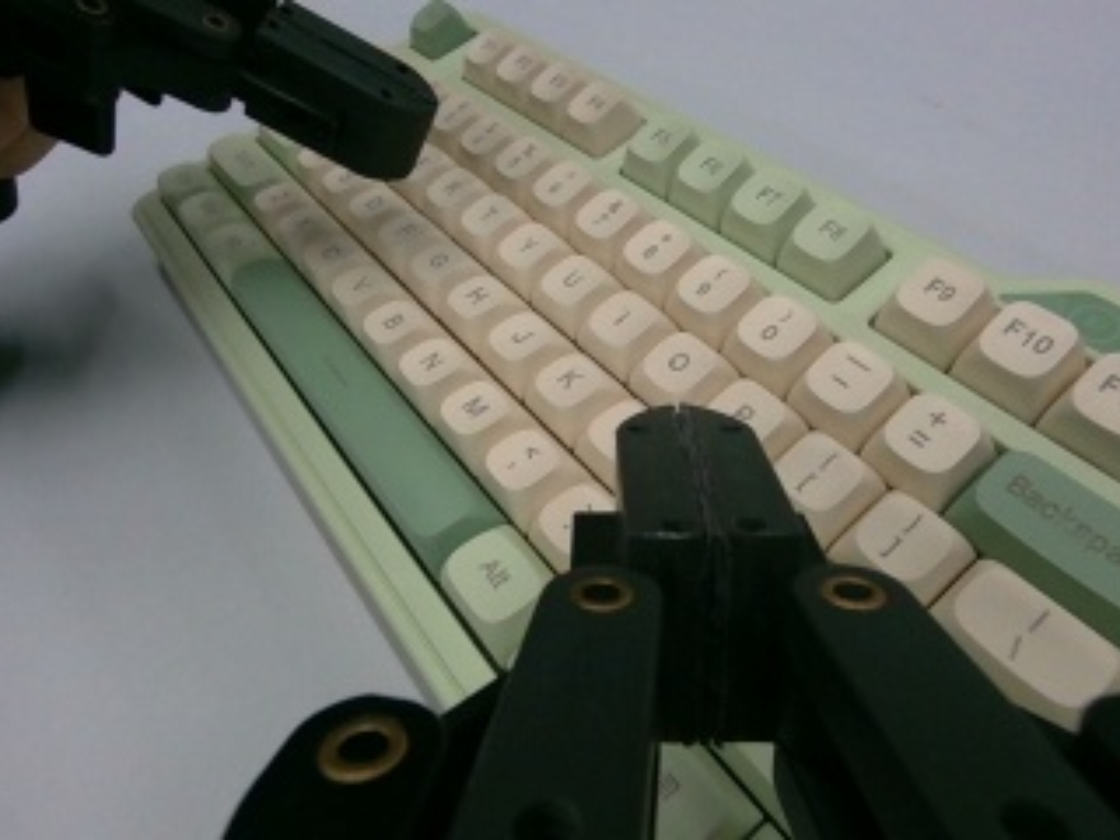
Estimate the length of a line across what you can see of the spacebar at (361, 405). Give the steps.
True span ≈ 1.8 cm
Edge pixels: (327, 433), (390, 383)
Span in the image = √((390 - 327)² + (433 - 383)²) = 80 px
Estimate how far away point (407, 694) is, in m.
0.157
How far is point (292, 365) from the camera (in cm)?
18.4
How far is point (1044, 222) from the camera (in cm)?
21.1
